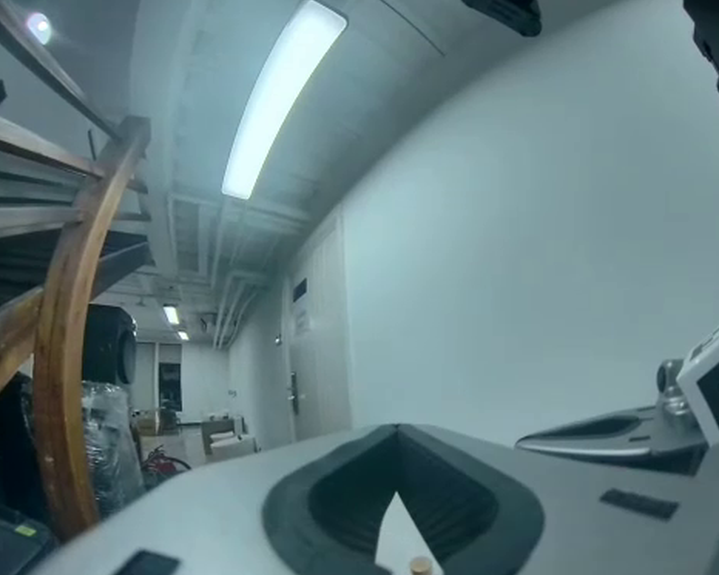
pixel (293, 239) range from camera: 1.814 meters.
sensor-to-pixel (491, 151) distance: 0.593 meters.
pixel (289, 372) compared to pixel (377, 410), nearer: Pixel (377, 410).
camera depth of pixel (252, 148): 0.984 meters.
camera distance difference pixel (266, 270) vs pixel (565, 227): 1.856 meters.
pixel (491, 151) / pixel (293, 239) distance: 1.514 meters.
